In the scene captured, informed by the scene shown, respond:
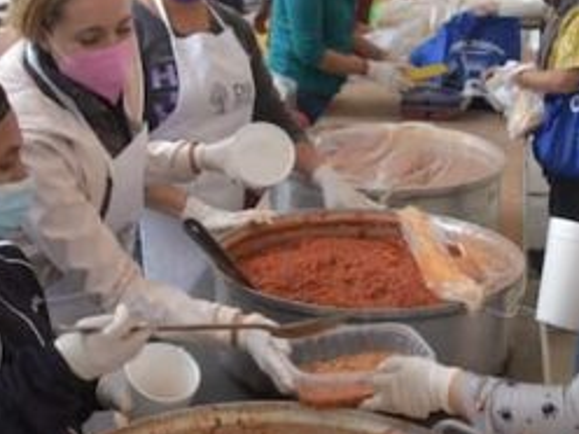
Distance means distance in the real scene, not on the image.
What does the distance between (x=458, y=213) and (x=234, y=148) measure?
0.64 m

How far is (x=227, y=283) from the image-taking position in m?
2.67

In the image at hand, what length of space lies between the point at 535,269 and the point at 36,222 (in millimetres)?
2152

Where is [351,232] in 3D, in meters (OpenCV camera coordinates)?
(0.15, 0.04, 3.10)

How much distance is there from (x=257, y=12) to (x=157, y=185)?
5.50 metres

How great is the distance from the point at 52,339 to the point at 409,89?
4284 millimetres

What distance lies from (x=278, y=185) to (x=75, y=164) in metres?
1.12

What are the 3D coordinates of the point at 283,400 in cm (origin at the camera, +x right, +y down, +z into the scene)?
(-1, 32, 231)

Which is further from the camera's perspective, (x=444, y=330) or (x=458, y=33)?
(x=458, y=33)

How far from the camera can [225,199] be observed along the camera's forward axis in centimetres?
367

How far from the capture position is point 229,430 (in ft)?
7.01

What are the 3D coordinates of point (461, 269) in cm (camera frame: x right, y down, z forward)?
(37, 11, 282)

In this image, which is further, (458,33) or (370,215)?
(458,33)

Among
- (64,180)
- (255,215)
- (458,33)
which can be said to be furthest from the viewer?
(458,33)

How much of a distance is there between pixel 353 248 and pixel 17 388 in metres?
1.36

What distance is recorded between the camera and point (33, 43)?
260 cm

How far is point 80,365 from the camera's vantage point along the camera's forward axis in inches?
75.9

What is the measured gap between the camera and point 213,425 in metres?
2.13

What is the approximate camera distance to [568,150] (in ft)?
14.6

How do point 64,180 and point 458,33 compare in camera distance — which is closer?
point 64,180

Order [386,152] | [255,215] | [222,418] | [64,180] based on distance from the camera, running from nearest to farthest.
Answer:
[222,418] → [64,180] → [255,215] → [386,152]

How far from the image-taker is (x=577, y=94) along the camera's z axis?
439cm

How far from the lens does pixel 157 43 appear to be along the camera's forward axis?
3.44 meters
